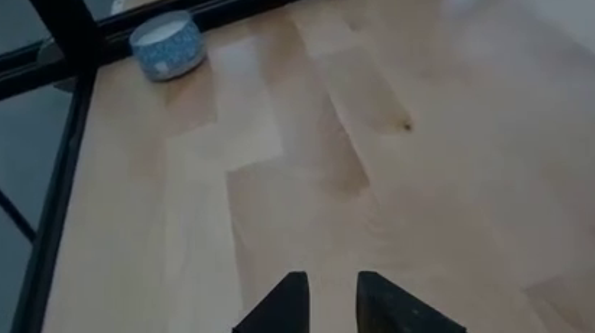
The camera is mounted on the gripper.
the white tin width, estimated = 62 millimeters
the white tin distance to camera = 407 millimeters
